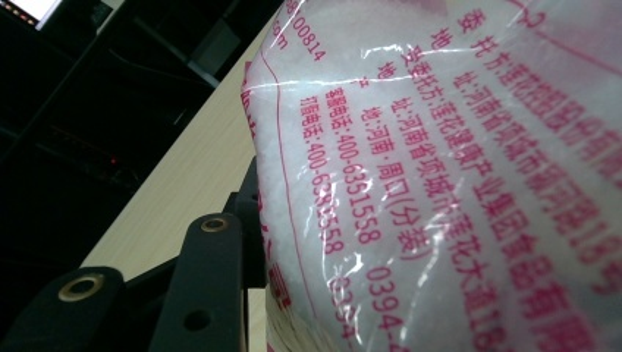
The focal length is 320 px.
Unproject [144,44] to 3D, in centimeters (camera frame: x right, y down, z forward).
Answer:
(-80.2, -63.3, 152.2)

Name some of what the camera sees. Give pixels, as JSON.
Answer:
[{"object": "bag", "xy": [442, 167]}]

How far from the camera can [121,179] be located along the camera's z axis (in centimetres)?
170.7

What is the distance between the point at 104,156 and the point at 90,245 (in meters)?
0.518

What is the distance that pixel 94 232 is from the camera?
133.6 cm

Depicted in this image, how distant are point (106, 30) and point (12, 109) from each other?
3.026 ft

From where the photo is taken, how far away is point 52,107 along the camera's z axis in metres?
0.993

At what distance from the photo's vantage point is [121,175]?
1718mm

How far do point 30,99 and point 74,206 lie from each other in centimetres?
63.5

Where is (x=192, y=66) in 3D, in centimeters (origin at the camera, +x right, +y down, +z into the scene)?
(-57.7, -53.6, 155.1)

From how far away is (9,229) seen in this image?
1173 millimetres

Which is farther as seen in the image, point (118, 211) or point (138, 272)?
point (118, 211)

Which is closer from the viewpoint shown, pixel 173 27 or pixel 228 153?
pixel 228 153

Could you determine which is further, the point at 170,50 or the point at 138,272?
the point at 170,50

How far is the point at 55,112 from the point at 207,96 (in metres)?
0.930

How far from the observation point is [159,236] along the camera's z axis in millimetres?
370

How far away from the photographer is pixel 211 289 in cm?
5.5

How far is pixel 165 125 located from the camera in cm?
151.6
